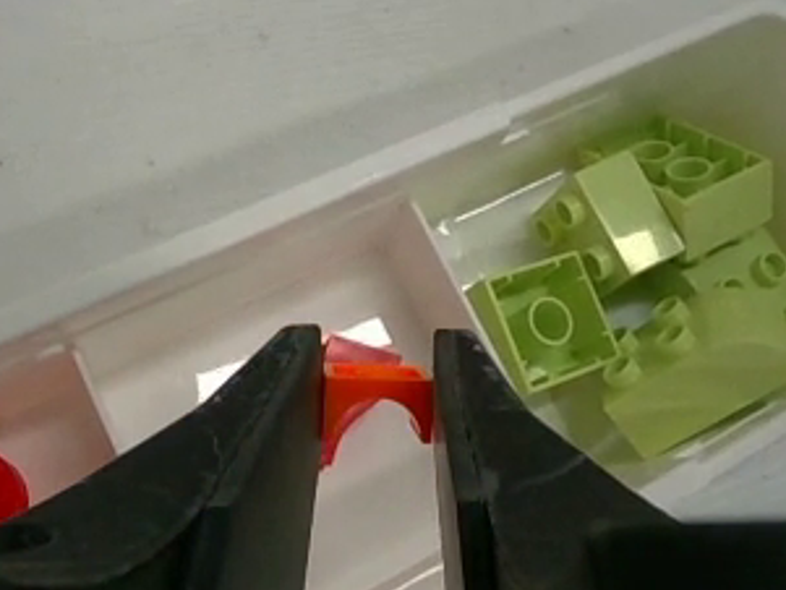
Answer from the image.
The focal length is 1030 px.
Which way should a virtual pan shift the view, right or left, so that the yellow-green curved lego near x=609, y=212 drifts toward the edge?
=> left
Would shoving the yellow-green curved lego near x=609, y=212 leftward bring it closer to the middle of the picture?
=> yes
